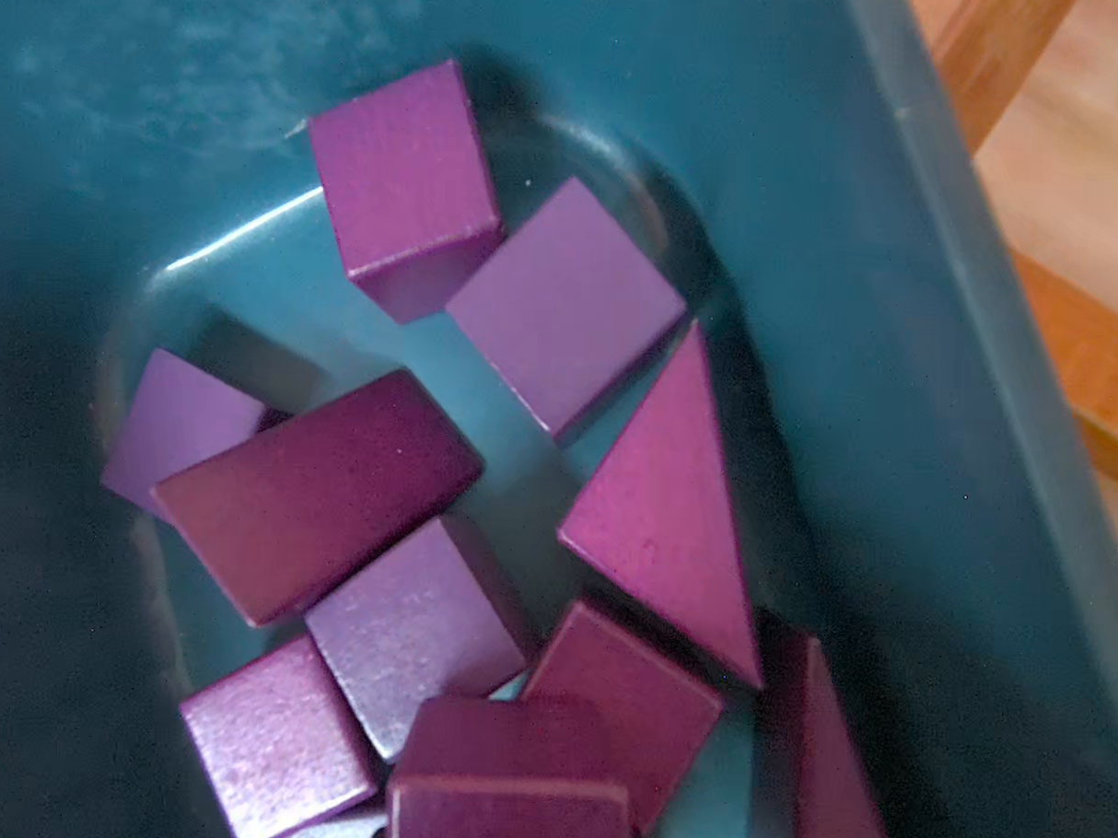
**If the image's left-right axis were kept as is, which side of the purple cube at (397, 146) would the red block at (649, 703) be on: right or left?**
Right

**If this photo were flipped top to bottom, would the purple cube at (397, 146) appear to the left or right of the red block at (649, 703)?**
Left

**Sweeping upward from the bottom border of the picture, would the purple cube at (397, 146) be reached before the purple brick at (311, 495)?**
No

